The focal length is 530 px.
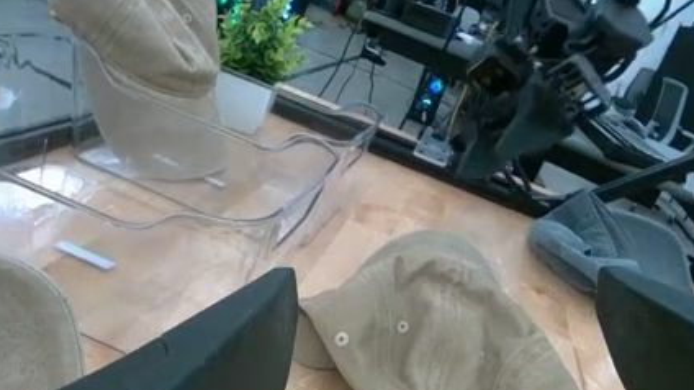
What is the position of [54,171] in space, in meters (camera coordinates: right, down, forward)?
(-0.237, -0.019, 0.450)

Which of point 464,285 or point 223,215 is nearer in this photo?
point 464,285

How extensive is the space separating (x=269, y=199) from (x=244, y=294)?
43.5cm

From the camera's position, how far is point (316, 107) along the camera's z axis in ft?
2.681

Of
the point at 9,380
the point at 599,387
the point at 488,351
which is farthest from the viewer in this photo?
the point at 599,387

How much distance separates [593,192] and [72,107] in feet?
2.062

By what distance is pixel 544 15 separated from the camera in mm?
562

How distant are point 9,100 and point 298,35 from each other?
31.6 centimetres

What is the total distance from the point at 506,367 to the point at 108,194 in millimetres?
334

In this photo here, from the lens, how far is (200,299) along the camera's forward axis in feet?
1.192

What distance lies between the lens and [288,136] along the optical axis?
0.718m

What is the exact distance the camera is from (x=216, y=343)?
7.4 centimetres

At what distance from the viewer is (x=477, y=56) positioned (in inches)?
21.12

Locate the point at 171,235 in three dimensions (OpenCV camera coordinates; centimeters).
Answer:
(-13.4, 3.1, 41.9)

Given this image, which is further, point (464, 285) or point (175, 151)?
point (175, 151)

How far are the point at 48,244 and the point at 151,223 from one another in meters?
0.065

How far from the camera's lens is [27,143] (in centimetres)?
45.5

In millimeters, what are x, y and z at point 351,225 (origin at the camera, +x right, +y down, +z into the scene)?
(5, 30, 532)

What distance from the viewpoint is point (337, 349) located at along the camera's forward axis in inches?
12.34

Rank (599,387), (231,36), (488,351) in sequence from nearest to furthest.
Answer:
(488,351) → (599,387) → (231,36)

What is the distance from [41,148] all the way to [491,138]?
40.9 centimetres

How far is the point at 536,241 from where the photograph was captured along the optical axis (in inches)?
23.51

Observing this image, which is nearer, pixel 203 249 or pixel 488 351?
pixel 488 351
